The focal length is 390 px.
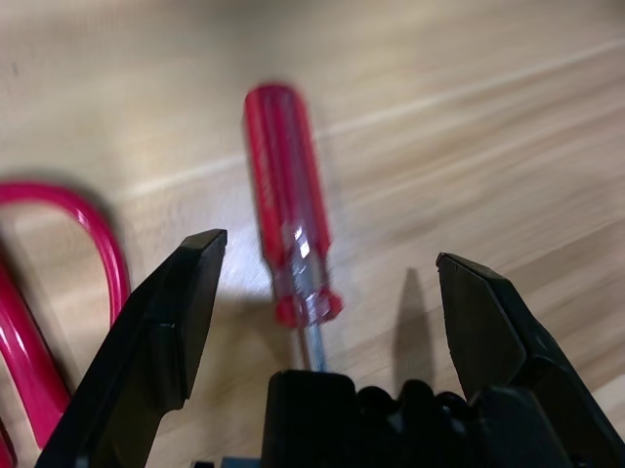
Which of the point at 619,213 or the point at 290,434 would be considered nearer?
the point at 290,434

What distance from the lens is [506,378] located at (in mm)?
82

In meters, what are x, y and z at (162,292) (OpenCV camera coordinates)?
(-0.033, 0.012, 0.087)

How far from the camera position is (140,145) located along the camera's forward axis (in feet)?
0.491

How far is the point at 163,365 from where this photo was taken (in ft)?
0.271

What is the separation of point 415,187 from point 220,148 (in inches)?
3.15

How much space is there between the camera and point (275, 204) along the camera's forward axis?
131 mm

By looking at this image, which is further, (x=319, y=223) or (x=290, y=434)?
(x=319, y=223)

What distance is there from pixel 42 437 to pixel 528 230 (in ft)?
0.621

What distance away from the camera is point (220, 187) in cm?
14.9

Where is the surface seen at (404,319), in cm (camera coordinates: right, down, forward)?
(3.5, 3.1, 14.5)

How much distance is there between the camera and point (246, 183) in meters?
0.151

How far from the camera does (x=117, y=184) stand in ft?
0.478

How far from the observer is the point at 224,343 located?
138mm

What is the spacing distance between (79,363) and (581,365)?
18.4cm

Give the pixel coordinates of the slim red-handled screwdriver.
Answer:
(283, 161)

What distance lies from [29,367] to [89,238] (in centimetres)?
4.6
